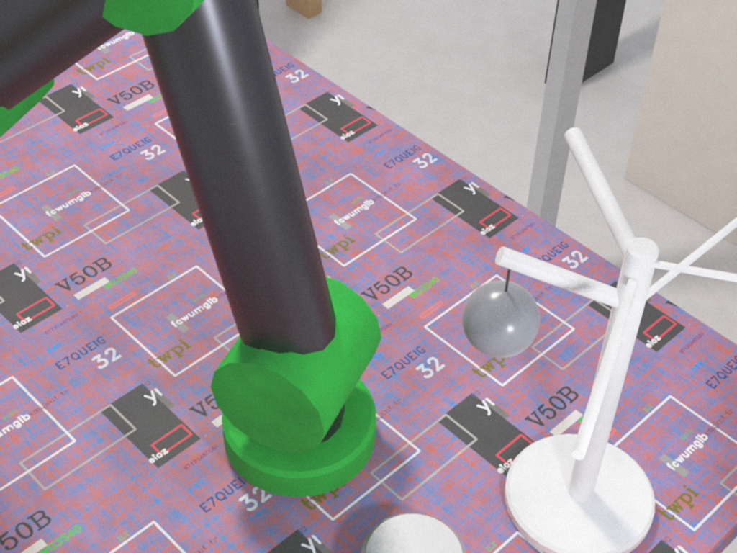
For this image, determine the depth of point x=281, y=58. Round it.
149 cm
I'd like the distance from the camera to the ball at x=500, y=319. Round it.
86 cm
How far does the camera sit from point x=663, y=61? Round it.
251 cm
distance from camera to point x=312, y=461? Round it.
102 cm
Which is further off, point x=351, y=450 or point x=118, y=6?
Point x=351, y=450
i need the depth for point x=698, y=14
Round it.
239 cm
